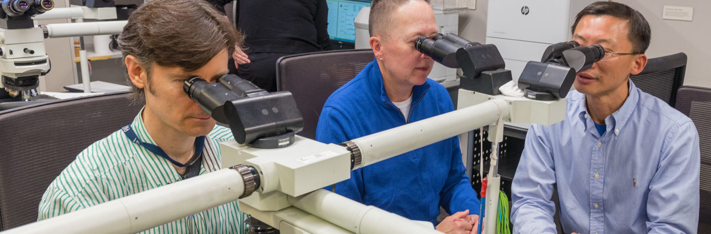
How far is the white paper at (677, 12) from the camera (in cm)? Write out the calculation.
Edge pixels: (662, 12), (693, 14)
Physical size ~ 16.9 cm
Size in the image = sqrt((693 - 662)**2 + (14 - 12)**2) = 31 px
Focal length ~ 580 px
Depth = focal length * physical size / size in the image = 580 * 16.9 / 31 = 316.2 cm
